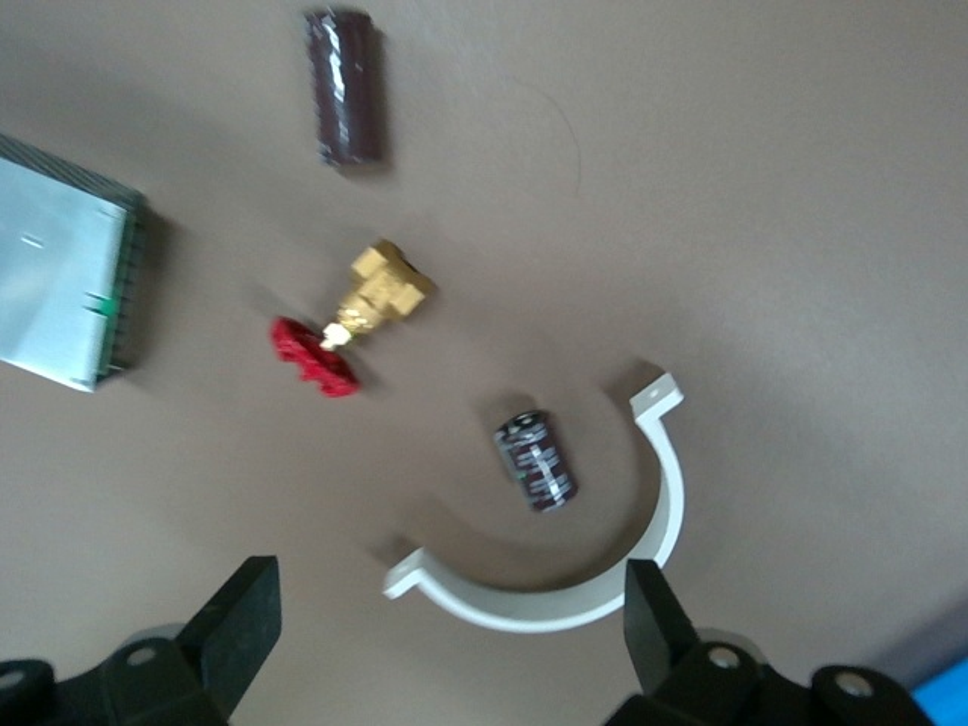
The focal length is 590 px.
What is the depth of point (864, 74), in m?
0.258
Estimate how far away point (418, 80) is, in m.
0.270
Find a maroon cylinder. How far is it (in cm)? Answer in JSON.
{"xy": [344, 83], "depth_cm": 25.2}
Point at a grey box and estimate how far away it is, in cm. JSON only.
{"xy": [61, 288], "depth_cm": 27.4}
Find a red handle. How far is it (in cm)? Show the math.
Location: (313, 357)
Opposite edges: (274, 324), (349, 394)
Size in the image = √((349 − 274)² + (394 − 324)²) = 103 px
Actual size ≈ 4.8 cm
Depth = focal length × actual size / size in the image = 590 × 4.8 / 103 = 27.5 cm
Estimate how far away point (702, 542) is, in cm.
33.9
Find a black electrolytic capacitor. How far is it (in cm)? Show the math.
Location: (536, 460)
Opposite edges: (515, 415), (555, 507)
Size in the image = √((555 − 515)² + (507 − 415)²) = 100 px
Actual size ≈ 5.2 cm
Depth = focal length × actual size / size in the image = 590 × 5.2 / 100 = 30.7 cm
